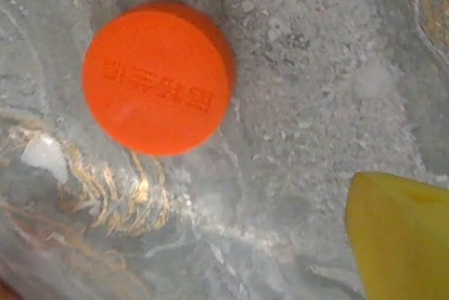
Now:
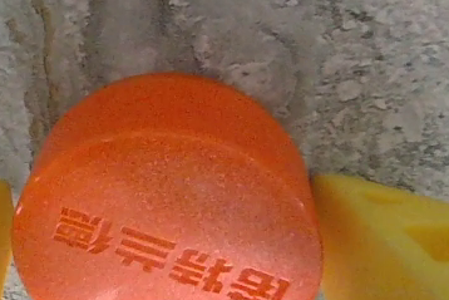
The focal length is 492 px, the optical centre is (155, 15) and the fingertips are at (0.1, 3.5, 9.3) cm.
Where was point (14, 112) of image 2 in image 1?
[85, 31]
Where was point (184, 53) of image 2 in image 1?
out of view
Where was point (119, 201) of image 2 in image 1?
[131, 52]
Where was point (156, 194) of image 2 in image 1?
[148, 48]
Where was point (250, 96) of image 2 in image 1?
[199, 12]
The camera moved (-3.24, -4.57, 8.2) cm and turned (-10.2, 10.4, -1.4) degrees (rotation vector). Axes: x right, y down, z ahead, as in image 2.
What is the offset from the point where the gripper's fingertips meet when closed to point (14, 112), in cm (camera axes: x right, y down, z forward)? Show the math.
Match in image 1: (85, 31)
Lens distortion: small
Corrected for the turn = (85, 31) rotated by (10.2, -10.4, 1.4) degrees = (-10, -62)
Parallax in y = -62 - 112 = -174 px
Pixels from centre = -62 - 15 = -77 px
Depth = (focal length · move down - pixels from centre · move ahead) / parallax = (492 · (-4.57) - (-77) · 8.2) / (-174) = (-2248.44 - (-631.4)) / (-174) = -1617.04 / (-174) = 9.3 cm
Right of the camera = (x - centre x) · depth / focal length = (14 - 155) · 9.3 / 492 = -2.7 cm
Down from the camera = (y - centre y) · depth / focal length = (112 - 15) · 9.3 / 492 = 1.8 cm
From the fingertips = (right, down, depth) - fingertips = (-2.7, 1.8, 9.3) - (0.1, 3.5, 9.3) = (-2.8, -1.7, 0.0) cm
If I closed now, would that point be between the fingertips? maybe
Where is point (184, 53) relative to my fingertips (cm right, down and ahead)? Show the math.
Match in image 1: out of view, so can't triangulate
Depth ≈ 8.6 cm
Right of the camera = (x - centre x) · depth / focal length = (184 - 155) · 8.6 / 492 = 0.5 cm
Down from the camera = (y - centre y) · depth / focal length = (53 - 15) · 8.6 / 492 = 0.7 cm
From the fingertips = (right, down, depth) - fingertips = (0.5, 0.7, 8.6) - (0.1, 3.5, 9.3) = (0.4, -2.8, -0.7) cm
If I closed now, would that point be between the fingertips? no
